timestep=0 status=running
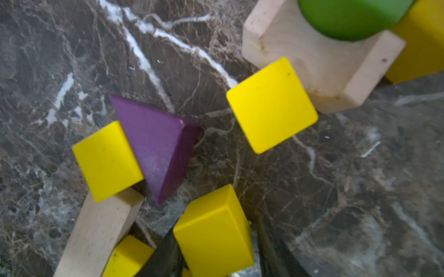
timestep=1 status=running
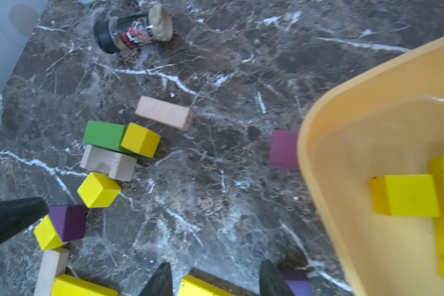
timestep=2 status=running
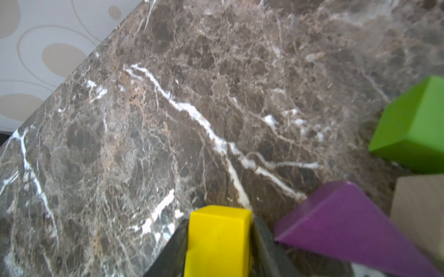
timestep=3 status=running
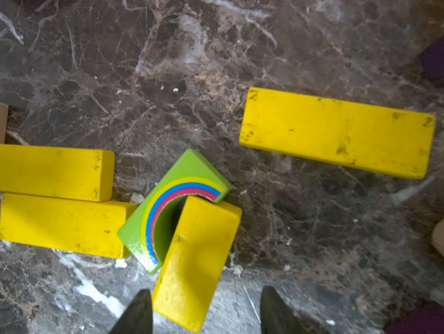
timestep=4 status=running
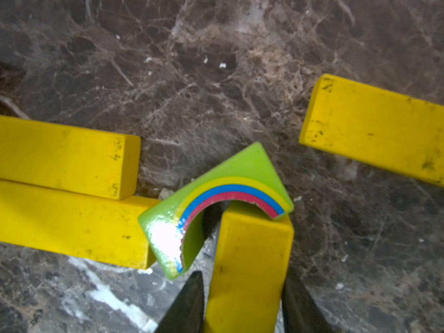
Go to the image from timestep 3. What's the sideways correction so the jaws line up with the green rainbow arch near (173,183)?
left by 0.7 inches
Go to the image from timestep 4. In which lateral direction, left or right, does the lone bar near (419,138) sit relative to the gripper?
right
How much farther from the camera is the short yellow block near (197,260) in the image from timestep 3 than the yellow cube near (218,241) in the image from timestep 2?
1.6 inches
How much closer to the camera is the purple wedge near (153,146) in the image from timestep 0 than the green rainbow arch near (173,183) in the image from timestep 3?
1.8 inches
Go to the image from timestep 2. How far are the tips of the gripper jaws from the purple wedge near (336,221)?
2.3 inches
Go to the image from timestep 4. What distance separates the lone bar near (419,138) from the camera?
3.5 inches
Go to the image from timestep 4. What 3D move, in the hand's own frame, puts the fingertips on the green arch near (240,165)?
left by 0.0 inches, then up by 2.0 inches, then forward by 0.3 inches
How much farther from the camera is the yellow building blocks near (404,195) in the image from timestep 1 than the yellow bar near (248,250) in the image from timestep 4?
2.8 inches
